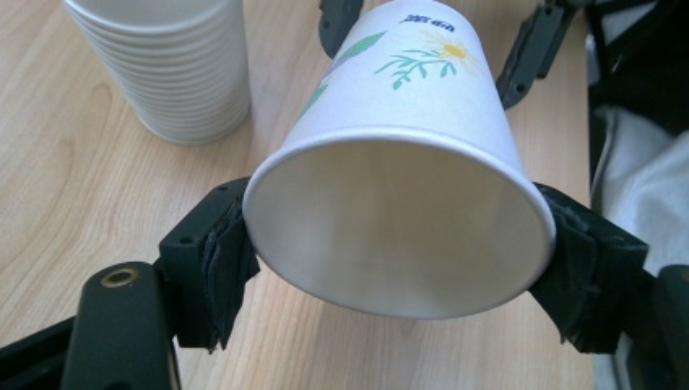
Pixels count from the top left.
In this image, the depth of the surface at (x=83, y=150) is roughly 20.8 centimeters.
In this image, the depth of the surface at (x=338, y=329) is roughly 20.1 centimeters.
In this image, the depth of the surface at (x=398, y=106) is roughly 6.6 centimeters.
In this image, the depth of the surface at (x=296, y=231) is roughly 9.2 centimeters.
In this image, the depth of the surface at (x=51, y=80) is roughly 21.8 centimeters.
